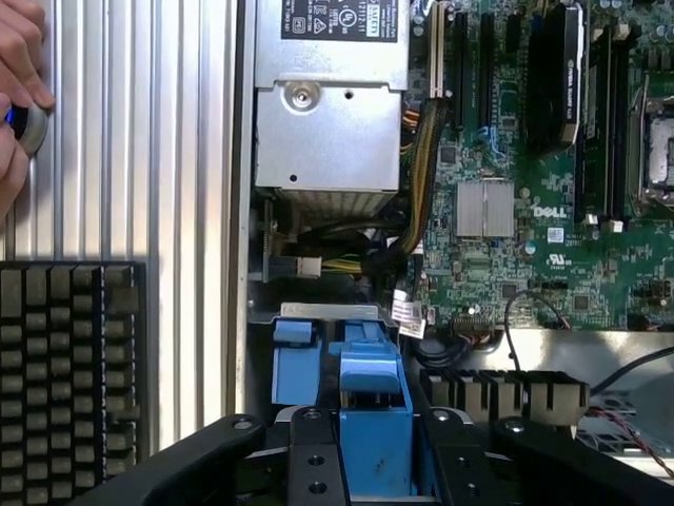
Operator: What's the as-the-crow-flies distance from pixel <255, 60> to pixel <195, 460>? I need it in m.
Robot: Approximately 0.158 metres
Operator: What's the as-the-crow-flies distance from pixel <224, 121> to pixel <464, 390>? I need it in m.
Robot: Approximately 0.280 metres
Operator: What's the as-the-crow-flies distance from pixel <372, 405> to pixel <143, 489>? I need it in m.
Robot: Approximately 0.063 metres
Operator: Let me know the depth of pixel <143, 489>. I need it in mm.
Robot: Approximately 76 millimetres
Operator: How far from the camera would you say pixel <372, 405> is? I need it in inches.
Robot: Approximately 4.7 inches
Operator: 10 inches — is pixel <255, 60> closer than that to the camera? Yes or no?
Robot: Yes
